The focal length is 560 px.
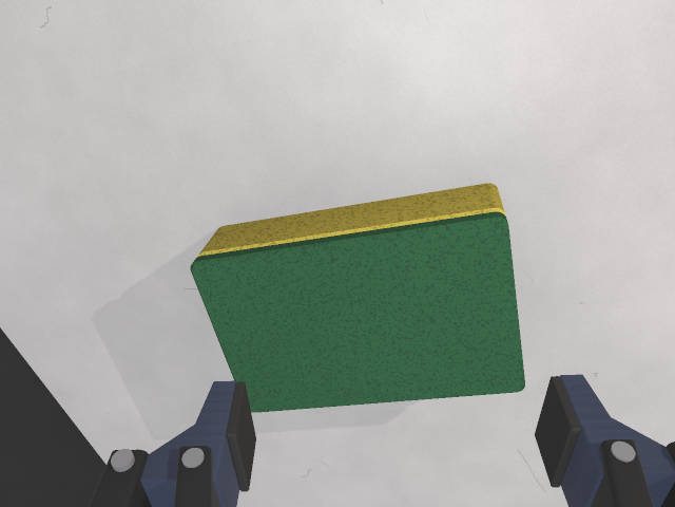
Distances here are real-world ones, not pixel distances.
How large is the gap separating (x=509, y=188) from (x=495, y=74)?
4.1 centimetres

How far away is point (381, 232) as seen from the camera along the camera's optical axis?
0.182 meters

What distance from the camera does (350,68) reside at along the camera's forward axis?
18.8cm

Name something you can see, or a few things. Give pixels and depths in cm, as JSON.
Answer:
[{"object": "sponge", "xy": [367, 302], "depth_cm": 19.3}]

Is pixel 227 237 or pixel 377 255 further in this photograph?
pixel 227 237

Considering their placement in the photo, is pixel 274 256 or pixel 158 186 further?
pixel 158 186

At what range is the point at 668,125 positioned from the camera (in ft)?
0.598

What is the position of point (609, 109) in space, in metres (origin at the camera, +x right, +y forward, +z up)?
(0.089, 0.183, 0.047)

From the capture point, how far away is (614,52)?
0.573 feet

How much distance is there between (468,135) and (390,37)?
4.2 cm

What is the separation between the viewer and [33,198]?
0.755ft

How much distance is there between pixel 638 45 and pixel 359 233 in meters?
0.104

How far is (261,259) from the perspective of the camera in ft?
0.626

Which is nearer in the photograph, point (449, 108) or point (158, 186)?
point (449, 108)

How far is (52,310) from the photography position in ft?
0.844

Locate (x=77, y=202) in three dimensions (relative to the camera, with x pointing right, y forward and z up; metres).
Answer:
(-0.106, 0.228, 0.021)

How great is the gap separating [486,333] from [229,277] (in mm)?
91

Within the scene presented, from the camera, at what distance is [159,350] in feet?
0.852
